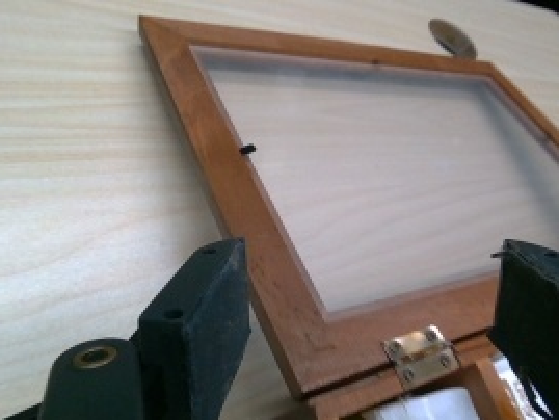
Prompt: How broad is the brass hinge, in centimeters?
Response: 1.5

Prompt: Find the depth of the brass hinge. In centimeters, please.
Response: 14.5

